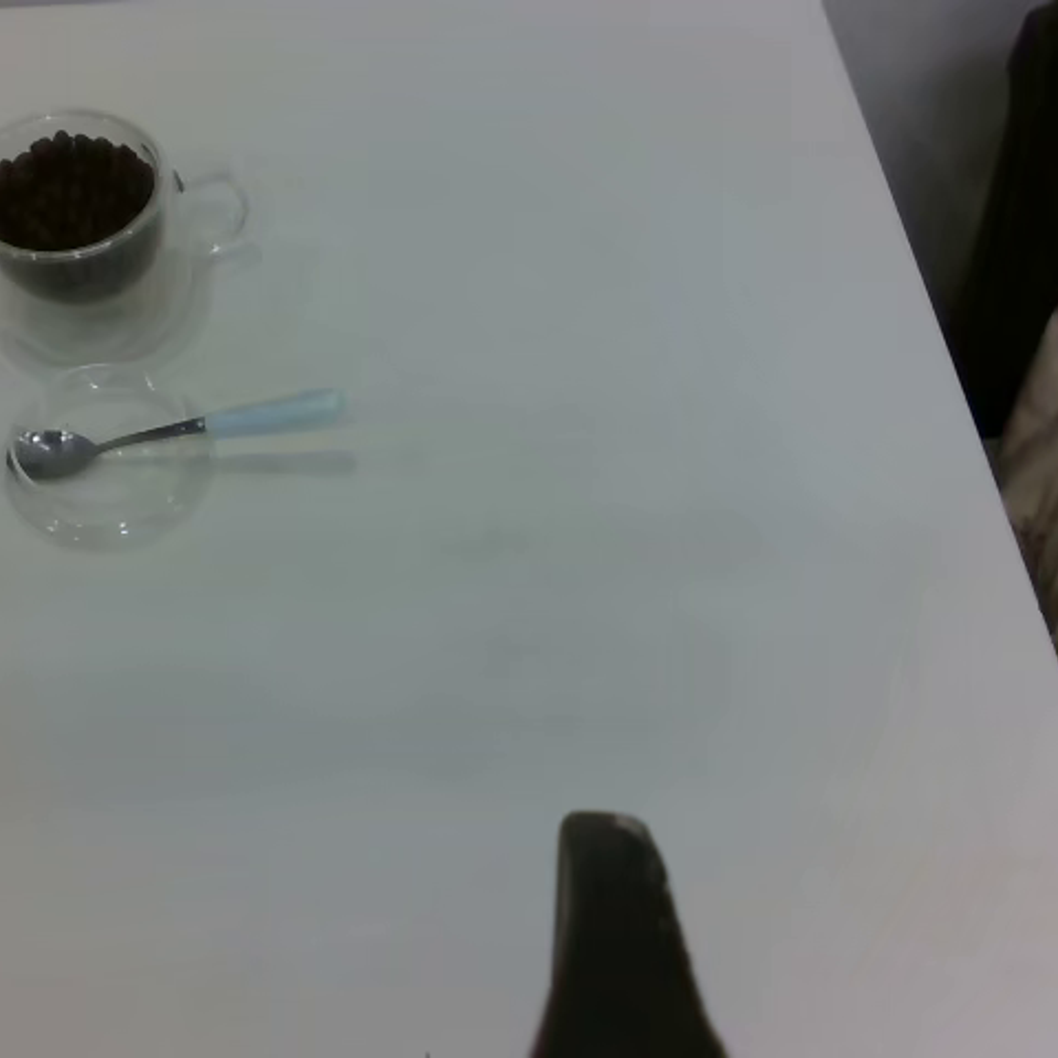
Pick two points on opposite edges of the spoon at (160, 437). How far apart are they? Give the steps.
True size ≈ 14.3 cm
Edges: (7, 459), (341, 412)
Size in the image = √((341 − 7)² + (459 − 412)²) = 337 px
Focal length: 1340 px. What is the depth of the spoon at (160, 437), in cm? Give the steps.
Distance = focal length × true size / size in the image = 1340 × 14.3 / 337 = 56.9 cm
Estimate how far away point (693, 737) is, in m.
0.497
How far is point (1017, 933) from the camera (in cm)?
45.7
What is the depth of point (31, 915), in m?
0.470
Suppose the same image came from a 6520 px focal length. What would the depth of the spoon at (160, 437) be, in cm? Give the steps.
Distance = focal length × true size / size in the image = 6520 × 14.3 / 337 = 276.7 cm
